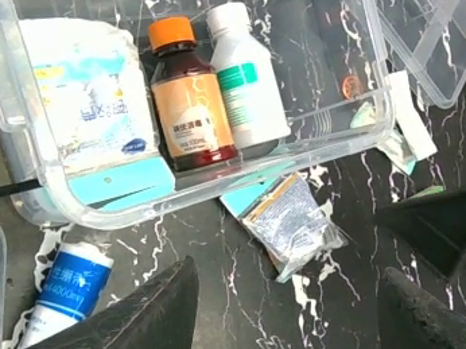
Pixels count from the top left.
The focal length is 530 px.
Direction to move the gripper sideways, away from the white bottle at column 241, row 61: right.
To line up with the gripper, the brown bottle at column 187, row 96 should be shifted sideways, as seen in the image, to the right.
